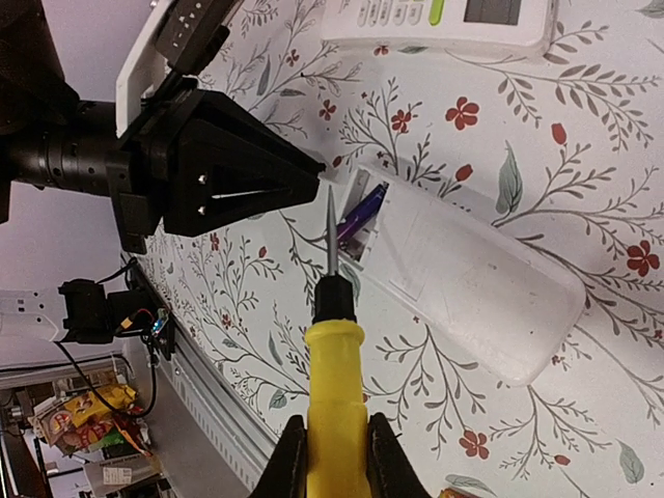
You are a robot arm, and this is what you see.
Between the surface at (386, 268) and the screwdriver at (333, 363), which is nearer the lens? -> The screwdriver at (333, 363).
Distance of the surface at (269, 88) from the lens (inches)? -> 10.1 inches.
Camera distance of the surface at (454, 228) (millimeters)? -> 145 millimeters.
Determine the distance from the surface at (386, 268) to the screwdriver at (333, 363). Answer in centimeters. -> 8.3 centimeters.
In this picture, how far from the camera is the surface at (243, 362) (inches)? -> 12.1 inches.
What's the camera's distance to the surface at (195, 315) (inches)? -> 14.7 inches.
